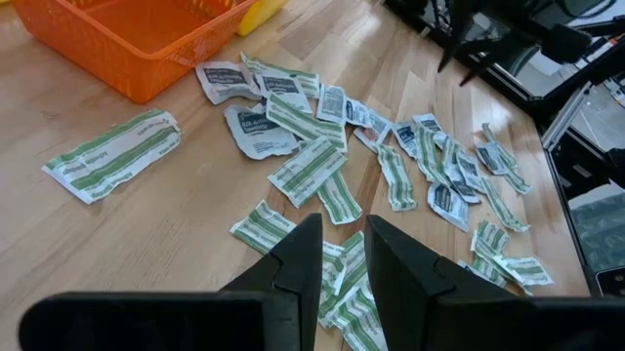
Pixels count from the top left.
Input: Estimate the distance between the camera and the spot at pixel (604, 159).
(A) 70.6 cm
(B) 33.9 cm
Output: (A) 70.6 cm
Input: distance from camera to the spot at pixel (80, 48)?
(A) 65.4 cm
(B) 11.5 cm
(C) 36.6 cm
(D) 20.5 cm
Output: (D) 20.5 cm
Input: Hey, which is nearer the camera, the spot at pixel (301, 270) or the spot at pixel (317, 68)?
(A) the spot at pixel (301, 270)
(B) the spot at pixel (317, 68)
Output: (A) the spot at pixel (301, 270)
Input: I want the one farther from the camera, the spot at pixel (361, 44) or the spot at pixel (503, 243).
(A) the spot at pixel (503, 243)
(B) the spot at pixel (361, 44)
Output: (B) the spot at pixel (361, 44)
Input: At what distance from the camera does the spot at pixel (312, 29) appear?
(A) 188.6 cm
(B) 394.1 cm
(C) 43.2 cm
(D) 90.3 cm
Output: (C) 43.2 cm
